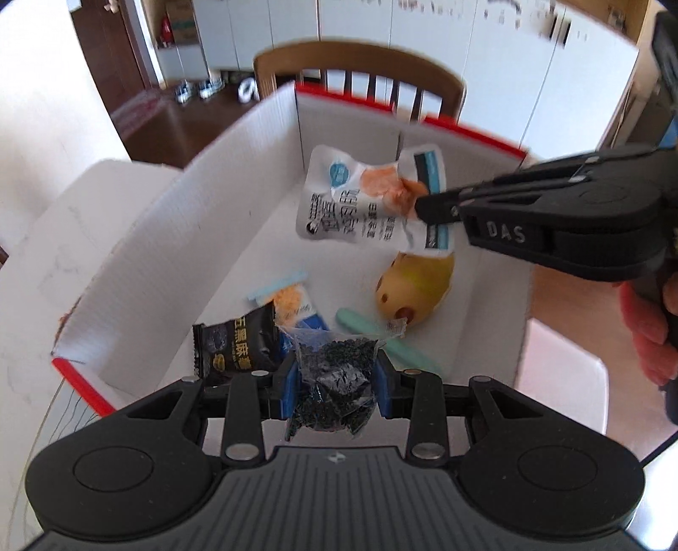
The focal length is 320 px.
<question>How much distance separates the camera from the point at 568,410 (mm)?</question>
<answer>197</answer>
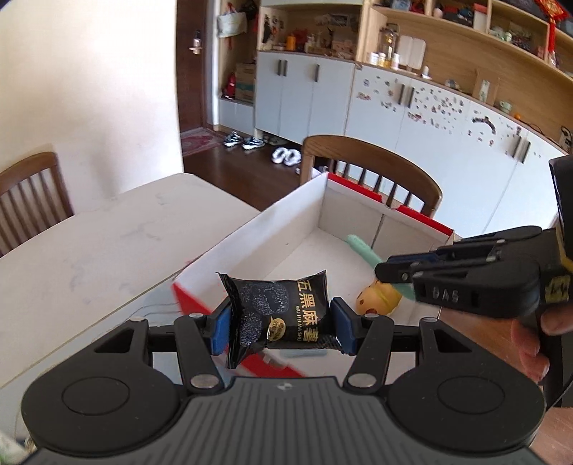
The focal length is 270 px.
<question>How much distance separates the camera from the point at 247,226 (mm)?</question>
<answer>279</answer>
